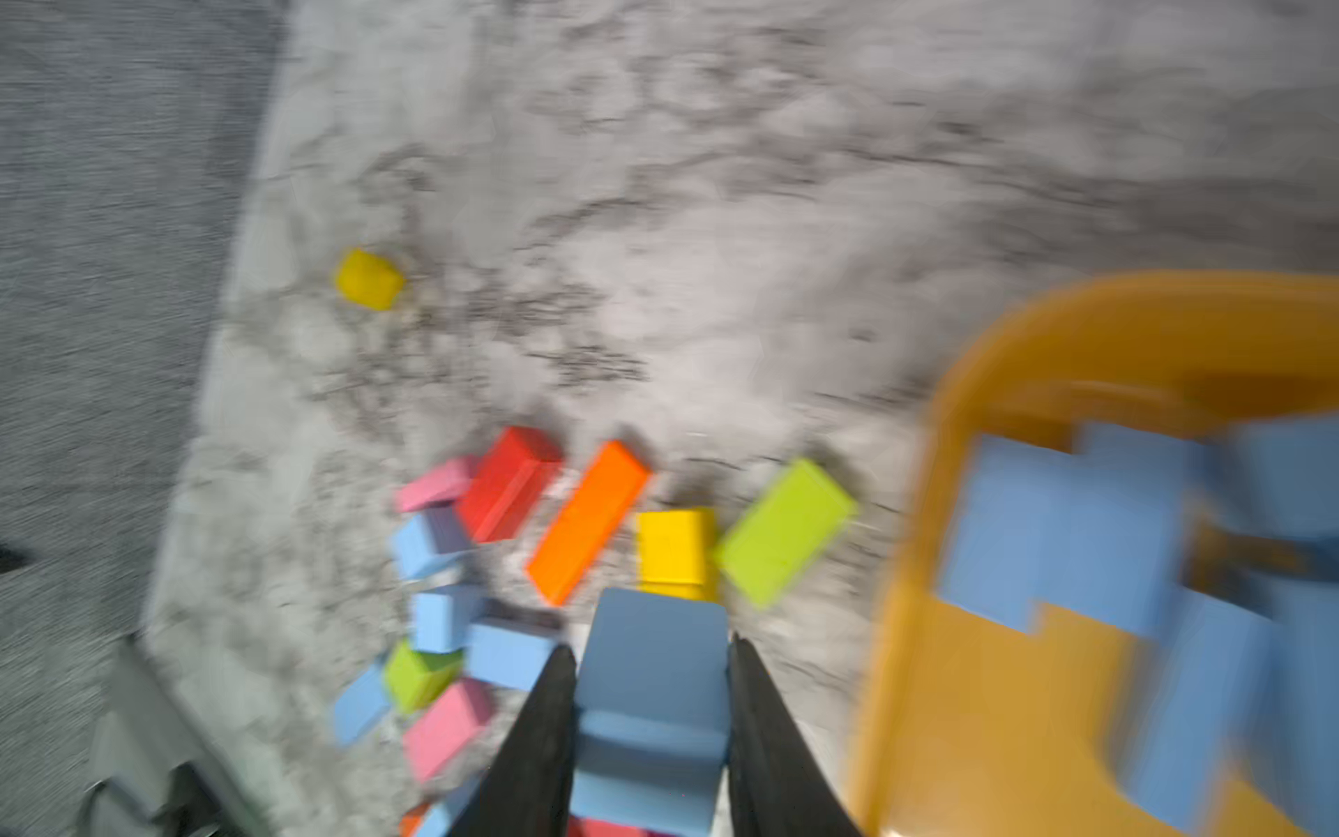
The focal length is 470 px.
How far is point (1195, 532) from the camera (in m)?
0.154
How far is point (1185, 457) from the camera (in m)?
0.147
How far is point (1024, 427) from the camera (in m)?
0.181
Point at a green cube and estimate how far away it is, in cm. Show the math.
Position in the image: (792, 521)
Edges: (734, 584), (832, 479)
Size in the image = sqrt((832 - 734)^2 + (584 - 479)^2) = 144 px
Physical size ≈ 6.2 cm
Distance = focal length * physical size / size in the image = 470 * 6.2 / 144 = 20.2 cm
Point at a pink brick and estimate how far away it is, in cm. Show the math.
Position in the image: (457, 716)
Edges: (427, 710), (463, 746)
Size in the image = sqrt((463 - 427)^2 + (746 - 710)^2) = 51 px
Physical size ≈ 3.1 cm
Distance = focal length * physical size / size in the image = 470 * 3.1 / 51 = 28.6 cm
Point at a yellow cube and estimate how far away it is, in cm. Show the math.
Position in the image: (369, 280)
Edges: (360, 304), (379, 257)
Size in the image = sqrt((379 - 360)^2 + (304 - 257)^2) = 51 px
Physical size ≈ 3.7 cm
Distance = focal length * physical size / size in the image = 470 * 3.7 / 51 = 34.1 cm
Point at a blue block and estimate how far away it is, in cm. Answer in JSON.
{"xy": [1020, 478], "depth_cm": 16.6}
